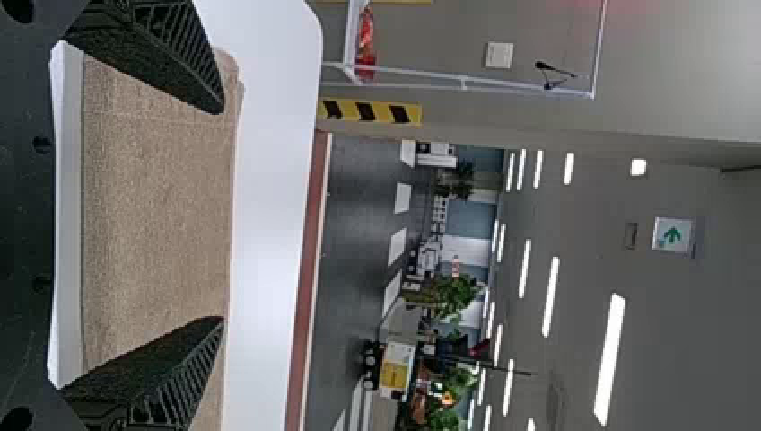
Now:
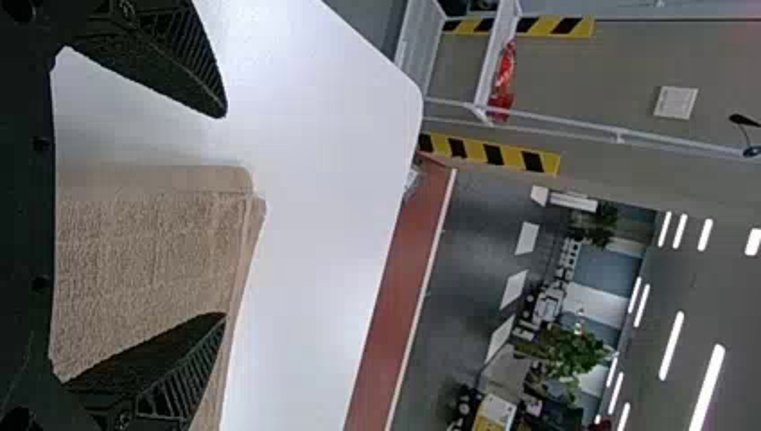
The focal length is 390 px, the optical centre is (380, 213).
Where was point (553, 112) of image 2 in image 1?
[410, 69]
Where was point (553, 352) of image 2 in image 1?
[438, 296]
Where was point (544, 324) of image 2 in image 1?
[427, 273]
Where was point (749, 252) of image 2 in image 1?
[566, 181]
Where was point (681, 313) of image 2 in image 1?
[528, 240]
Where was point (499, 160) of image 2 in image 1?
[371, 116]
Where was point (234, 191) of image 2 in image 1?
[226, 69]
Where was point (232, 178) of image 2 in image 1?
[225, 60]
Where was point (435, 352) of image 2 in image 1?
[337, 312]
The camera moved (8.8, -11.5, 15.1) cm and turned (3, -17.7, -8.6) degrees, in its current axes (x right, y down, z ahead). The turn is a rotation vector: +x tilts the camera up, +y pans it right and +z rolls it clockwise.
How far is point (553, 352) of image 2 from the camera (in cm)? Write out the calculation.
Same point in image 1: (438, 296)
Lens distortion: small
With the camera's turn undone = (438, 296) rotated by (-3, 17.7, 8.6) degrees = (556, 345)
Parallax in y = 345 - 352 = -7 px, too small to triangulate
Estimated depth ≈ 790.9 cm
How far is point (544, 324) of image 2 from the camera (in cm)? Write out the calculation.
Same point in image 1: (427, 273)
Lens distortion: small
With the camera's turn undone = (427, 273) rotated by (-3, 17.7, 8.6) degrees = (546, 317)
Parallax in y = 317 - 324 = -7 px, too small to triangulate
Estimated depth ≈ 852.0 cm
